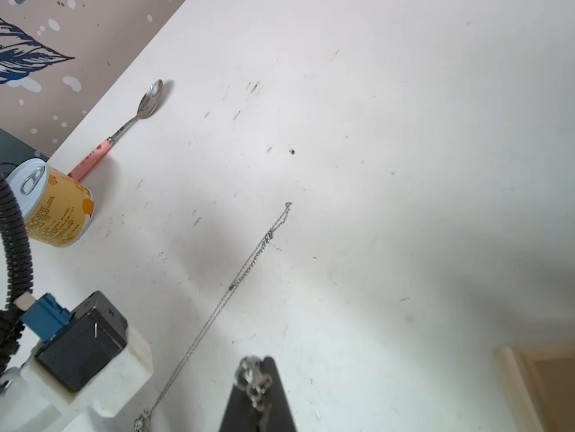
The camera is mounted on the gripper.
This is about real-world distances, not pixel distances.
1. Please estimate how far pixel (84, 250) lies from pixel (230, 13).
13.4 inches
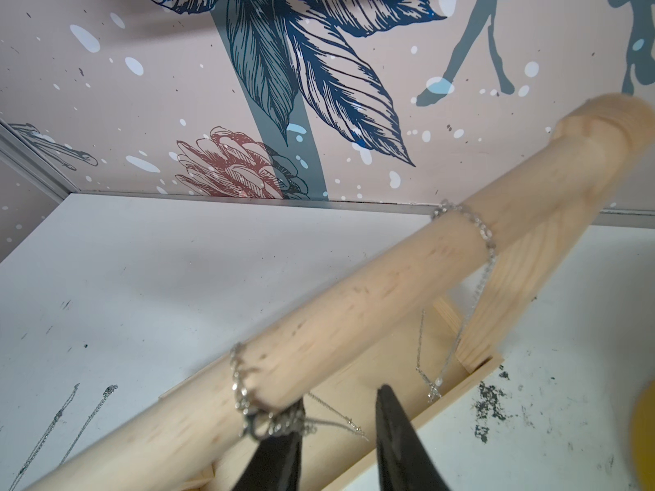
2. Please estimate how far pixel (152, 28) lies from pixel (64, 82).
8.6 inches
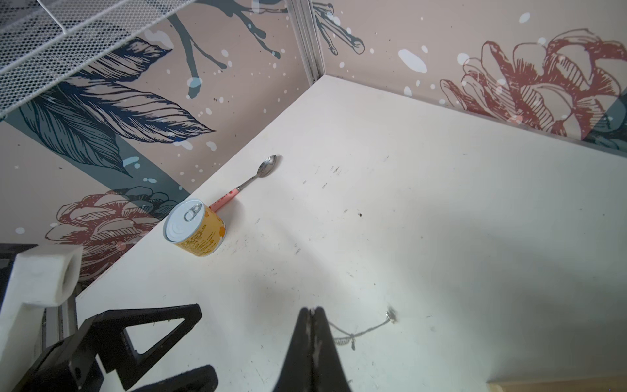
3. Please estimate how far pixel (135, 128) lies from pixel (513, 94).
26.3 inches
